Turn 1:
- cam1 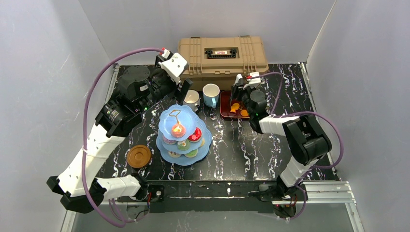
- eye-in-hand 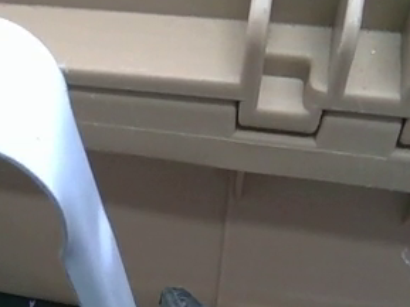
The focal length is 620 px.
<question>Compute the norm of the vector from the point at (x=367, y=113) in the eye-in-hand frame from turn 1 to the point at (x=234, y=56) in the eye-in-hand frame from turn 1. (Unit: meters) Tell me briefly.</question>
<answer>Looks like 0.034 m.</answer>
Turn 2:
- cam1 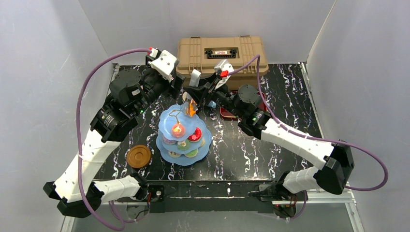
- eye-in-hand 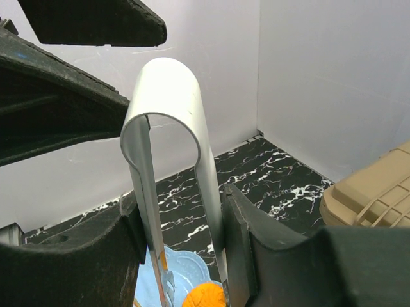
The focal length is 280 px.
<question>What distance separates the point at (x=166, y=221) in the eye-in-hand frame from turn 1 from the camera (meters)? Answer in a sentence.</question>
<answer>Its depth is about 0.227 m.</answer>
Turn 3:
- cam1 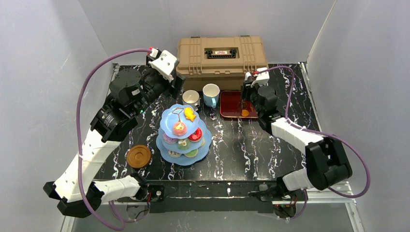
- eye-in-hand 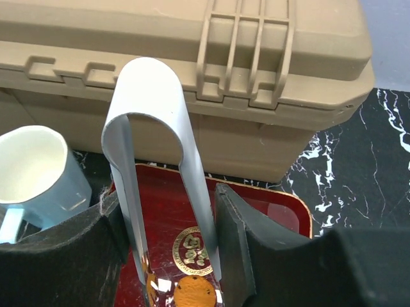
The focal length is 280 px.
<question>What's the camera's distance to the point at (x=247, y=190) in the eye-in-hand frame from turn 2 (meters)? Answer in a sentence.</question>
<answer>The camera is 0.705 m from the point at (x=247, y=190) in the eye-in-hand frame from turn 2.</answer>
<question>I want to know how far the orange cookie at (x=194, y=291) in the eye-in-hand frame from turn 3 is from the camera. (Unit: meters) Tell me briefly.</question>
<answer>0.287 m or so.</answer>
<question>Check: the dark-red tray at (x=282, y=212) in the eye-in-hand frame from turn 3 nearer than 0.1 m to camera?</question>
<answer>no</answer>
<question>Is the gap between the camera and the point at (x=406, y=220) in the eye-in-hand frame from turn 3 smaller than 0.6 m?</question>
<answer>yes</answer>
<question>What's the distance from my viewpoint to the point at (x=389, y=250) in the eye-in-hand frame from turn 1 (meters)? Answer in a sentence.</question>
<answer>The depth is 0.222 m.</answer>
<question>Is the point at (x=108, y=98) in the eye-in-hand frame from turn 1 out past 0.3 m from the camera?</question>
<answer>no</answer>
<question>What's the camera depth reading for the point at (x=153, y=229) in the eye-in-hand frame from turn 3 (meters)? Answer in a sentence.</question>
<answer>That's 0.322 m.</answer>
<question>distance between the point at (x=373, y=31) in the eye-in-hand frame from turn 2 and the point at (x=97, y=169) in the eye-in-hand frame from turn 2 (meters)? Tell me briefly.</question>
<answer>~0.681 m</answer>
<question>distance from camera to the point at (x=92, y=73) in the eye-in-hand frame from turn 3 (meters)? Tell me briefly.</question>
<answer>Roughly 0.209 m.</answer>
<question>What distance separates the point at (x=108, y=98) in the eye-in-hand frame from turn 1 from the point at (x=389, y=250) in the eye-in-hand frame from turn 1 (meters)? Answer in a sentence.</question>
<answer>The distance is about 0.116 m.</answer>
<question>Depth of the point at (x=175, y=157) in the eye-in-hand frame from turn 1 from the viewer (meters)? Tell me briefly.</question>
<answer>Estimated at 0.175 m.</answer>
